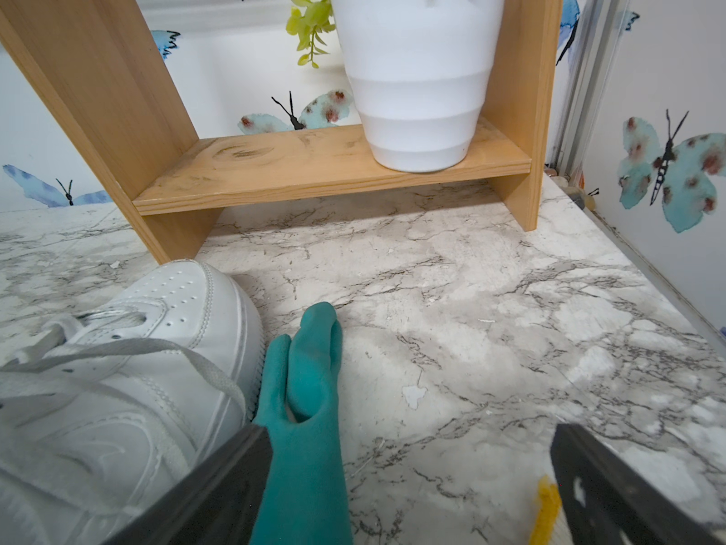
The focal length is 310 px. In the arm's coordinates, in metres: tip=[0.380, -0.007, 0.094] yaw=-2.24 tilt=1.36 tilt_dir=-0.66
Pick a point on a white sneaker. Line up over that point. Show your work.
White sneaker: pixel (97, 418)
Spot straight below the gripper: (412, 531)
Offset right in the picture ≈ -0.115 m
Offset up in the picture ≈ 0.012 m
Picture right, in the arm's axes = (cos(yaw), sin(yaw)) = (cos(-2.24), sin(-2.24)) = (-0.620, -0.784)
Picture up, in the arm's axes = (-sin(yaw), cos(yaw)) = (0.784, -0.620)
Move = offset right × picture right + offset up × picture up = -0.115 × (-0.620, -0.784) + 0.012 × (0.784, -0.620) = (0.081, 0.083) m
Target = tip + move = (0.380, -0.007) + (0.081, 0.083) = (0.461, 0.076) m
Distance to move = √(0.081² + 0.083²) = 0.116 m
Lined up before moving (within 0.02 m)? 0.116 ≥ 0.02, so no
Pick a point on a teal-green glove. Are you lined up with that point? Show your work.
Teal-green glove: pixel (302, 509)
Spot straight below the gripper: (412, 531)
Offset right in the picture ≈ -0.045 m
Offset up in the picture ≈ -0.001 m
Picture right, in the arm's axes = (cos(yaw), sin(yaw)) = (cos(-2.24), sin(-2.24)) = (-0.620, -0.784)
Picture up, in the arm's axes = (-sin(yaw), cos(yaw)) = (0.784, -0.620)
Move = offset right × picture right + offset up × picture up = -0.045 × (-0.620, -0.784) + (-0.001) × (0.784, -0.620) = (0.027, 0.036) m
Target = tip + move = (0.380, -0.007) + (0.027, 0.036) = (0.407, 0.029) m
Distance to move = √(0.027² + 0.036²) = 0.045 m
Lined up (within 0.02 m)? 0.045 ≥ 0.02, so no
